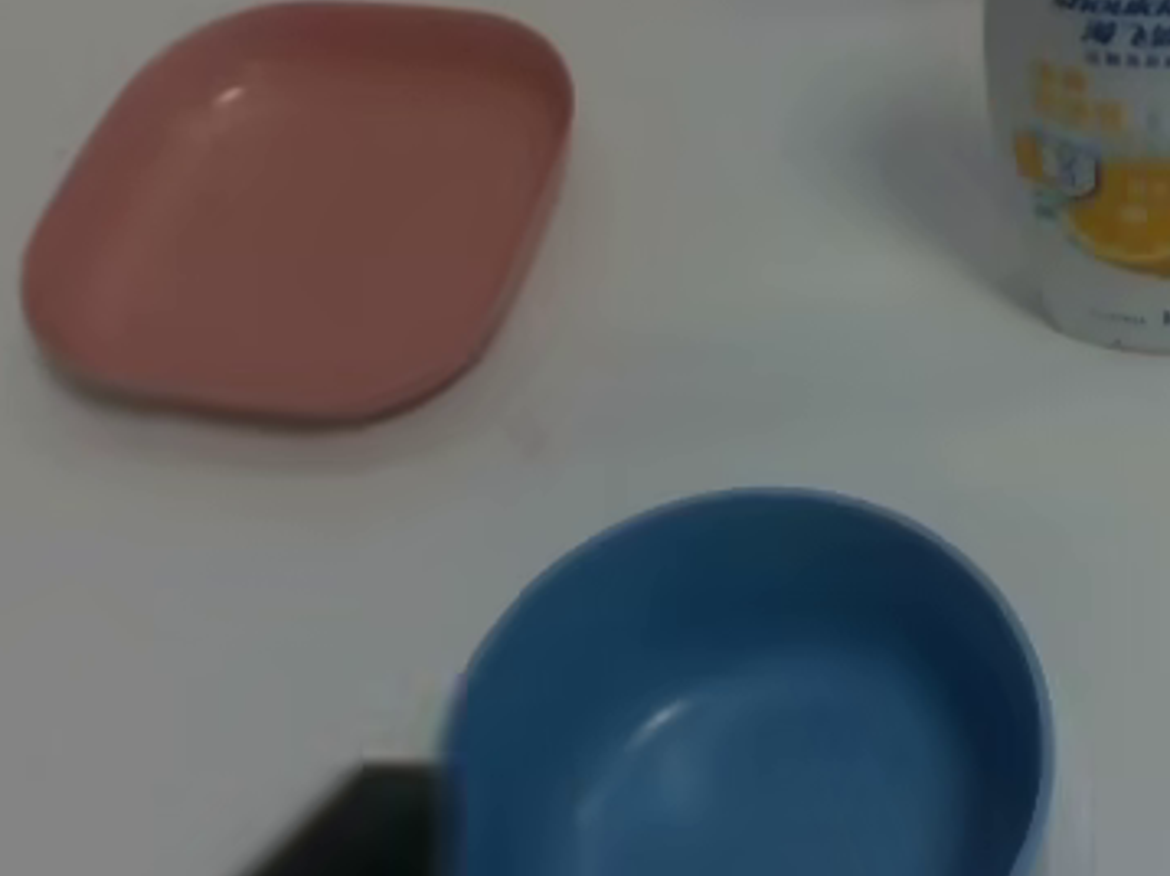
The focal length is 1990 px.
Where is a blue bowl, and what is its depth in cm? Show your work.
Position in the image: (750, 740)
Opposite edges: (459, 805), (1044, 805)
Span in pixels = 1044 - 459 = 585 px
Physical span ≈ 10.9 cm
Depth = focal length * physical span / span in pixels = 1990 * 10.9 / 585 = 37.1 cm
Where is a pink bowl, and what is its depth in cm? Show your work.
Position in the image: (292, 233)
Opposite edges: (65, 184), (536, 231)
Span in pixels = sqrt((536 - 65)^2 + (231 - 184)^2) = 473 px
Physical span ≈ 12.9 cm
Depth = focal length * physical span / span in pixels = 1990 * 12.9 / 473 = 54.3 cm
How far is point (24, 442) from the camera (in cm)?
49.8
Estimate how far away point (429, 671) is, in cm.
44.1
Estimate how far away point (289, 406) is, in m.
0.48
